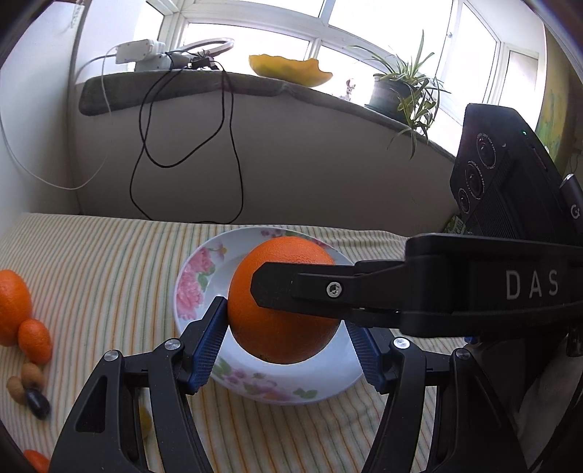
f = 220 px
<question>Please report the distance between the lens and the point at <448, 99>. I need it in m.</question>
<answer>The camera is 1.023 m from the point at <448, 99>.</answer>
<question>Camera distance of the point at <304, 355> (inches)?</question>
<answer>Its depth is about 3.8 in.</answer>
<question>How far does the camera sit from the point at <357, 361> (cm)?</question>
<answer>I'd estimate 14.9 cm.</answer>
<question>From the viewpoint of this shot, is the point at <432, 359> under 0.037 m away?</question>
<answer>no</answer>
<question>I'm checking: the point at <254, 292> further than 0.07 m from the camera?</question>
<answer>yes</answer>
